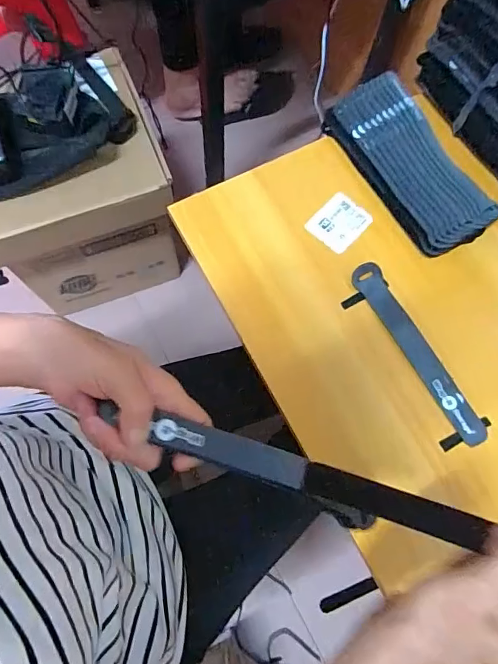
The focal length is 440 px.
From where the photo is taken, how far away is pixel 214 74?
1.03 meters

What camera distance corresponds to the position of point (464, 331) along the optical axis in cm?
45.9

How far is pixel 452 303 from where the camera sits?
46.5 cm

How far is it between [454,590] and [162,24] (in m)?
1.02

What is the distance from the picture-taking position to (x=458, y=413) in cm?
42.2

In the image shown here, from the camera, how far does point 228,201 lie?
18.97 inches

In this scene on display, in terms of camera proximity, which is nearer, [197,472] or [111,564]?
[111,564]

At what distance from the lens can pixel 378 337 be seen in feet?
1.47

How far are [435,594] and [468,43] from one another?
499 mm

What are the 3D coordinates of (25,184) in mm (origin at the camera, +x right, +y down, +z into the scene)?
(-336, -222, 662)

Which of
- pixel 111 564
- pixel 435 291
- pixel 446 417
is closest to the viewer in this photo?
pixel 111 564

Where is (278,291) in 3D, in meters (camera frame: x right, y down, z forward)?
(0.030, -0.042, 0.462)

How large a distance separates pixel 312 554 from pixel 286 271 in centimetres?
65.0

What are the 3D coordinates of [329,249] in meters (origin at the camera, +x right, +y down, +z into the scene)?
(0.085, -0.086, 0.473)

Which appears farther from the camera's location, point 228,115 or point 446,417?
point 228,115

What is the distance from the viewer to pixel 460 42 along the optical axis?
0.47m

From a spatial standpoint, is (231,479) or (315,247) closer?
(315,247)

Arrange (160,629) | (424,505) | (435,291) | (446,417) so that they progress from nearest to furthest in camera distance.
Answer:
(424,505), (160,629), (446,417), (435,291)

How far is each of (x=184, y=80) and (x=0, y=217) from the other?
0.61m

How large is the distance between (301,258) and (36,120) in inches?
18.58

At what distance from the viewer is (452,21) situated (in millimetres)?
465

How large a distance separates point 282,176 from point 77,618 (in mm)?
430

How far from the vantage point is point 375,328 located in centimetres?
44.9
